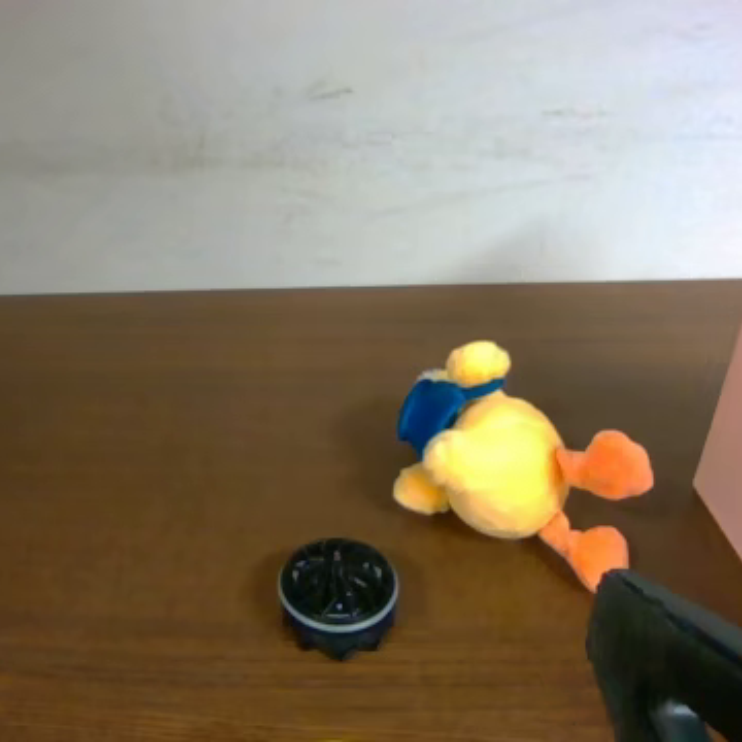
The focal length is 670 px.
| left or right the yellow plush duck | right |
| end effector to the yellow plush duck axial | 18 cm |
